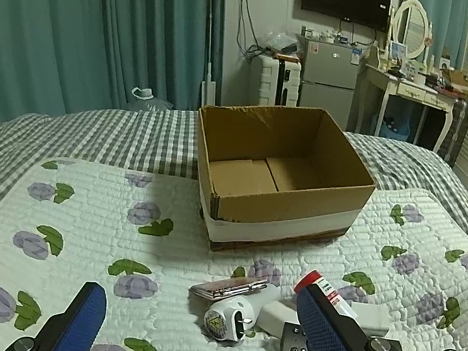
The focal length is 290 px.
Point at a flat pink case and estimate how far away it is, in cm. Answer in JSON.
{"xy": [227, 288], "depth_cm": 30.0}
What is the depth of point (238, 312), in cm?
26.8
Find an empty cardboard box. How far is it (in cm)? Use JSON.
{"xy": [281, 172], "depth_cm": 48.6}
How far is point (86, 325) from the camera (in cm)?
9.2
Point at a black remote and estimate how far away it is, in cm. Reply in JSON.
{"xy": [297, 344], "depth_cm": 24.5}
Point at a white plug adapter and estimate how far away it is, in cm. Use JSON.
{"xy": [229, 318], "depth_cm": 26.3}
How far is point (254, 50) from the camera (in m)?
1.852
